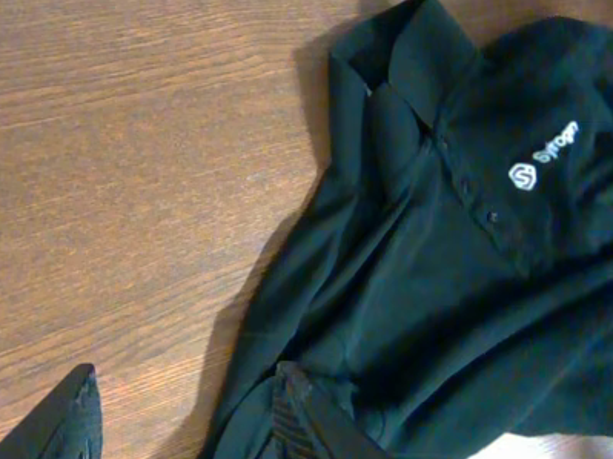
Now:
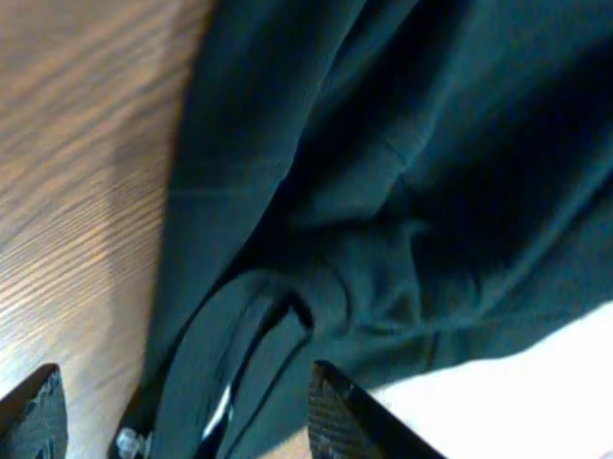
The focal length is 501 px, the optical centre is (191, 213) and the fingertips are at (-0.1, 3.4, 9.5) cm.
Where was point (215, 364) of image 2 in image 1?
[245, 445]
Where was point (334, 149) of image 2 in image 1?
[315, 338]
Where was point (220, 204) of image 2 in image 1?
[263, 341]
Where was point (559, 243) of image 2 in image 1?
[427, 411]
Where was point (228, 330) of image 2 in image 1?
[255, 422]
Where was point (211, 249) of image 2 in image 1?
[254, 365]
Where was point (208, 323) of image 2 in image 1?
[246, 410]
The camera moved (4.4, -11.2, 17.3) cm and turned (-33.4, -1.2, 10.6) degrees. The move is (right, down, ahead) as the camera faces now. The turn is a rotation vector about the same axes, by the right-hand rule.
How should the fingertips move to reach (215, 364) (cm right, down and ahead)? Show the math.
In image 1: (245, 445)
Lens distortion: small
With the camera's turn undone = (245, 445) rotated by (33.4, 1.2, -10.6) degrees = (264, 126)
Disparity in y = 126 - 364 = -238 px
Pixels from centre = 126 - 213 = -87 px
Depth = (focal length × move down - pixels from centre × move ahead) / disparity = (501 × (-11.2) - (-87) × 17.3) / (-238) = (-5611.2 - (-1505.1)) / (-238) = -4106.1 / (-238) = 17.3 cm
Right of the camera = (x - centre x) × depth / focal length = (215 - 191) × 17.3 / 501 = 0.8 cm
Down from the camera = (y - centre y) × depth / focal length = (364 - 213) × 17.3 / 501 = 5.2 cm
From the fingertips = (right, down, depth) - fingertips = (0.8, 5.2, 17.3) - (-0.1, 3.4, 9.5) = (0.9, 1.8, 7.8) cm
If I closed now, would that point be between the fingertips? no
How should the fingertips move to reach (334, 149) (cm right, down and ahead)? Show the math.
In image 1: (315, 338)
Lens distortion: small
With the camera's turn undone = (315, 338) rotated by (33.4, 1.2, -10.6) degrees = (325, 10)
Disparity in y = 10 - 149 = -139 px
Pixels from centre = 10 - 213 = -203 px
Depth = (focal length × move down - pixels from centre × move ahead) / disparity = (501 × (-11.2) - (-203) × 17.3) / (-139) = (-5611.2 - (-3511.9)) / (-139) = -2099.3 / (-139) = 15.1 cm
Right of the camera = (x - centre x) × depth / focal length = (334 - 191) × 15.1 / 501 = 4.3 cm
Down from the camera = (y - centre y) × depth / focal length = (149 - 213) × 15.1 / 501 = -1.9 cm
From the fingertips = (right, down, depth) - fingertips = (4.3, -1.9, 15.1) - (-0.1, 3.4, 9.5) = (4.4, -5.3, 5.6) cm
If I closed now, would that point be between the fingertips? no
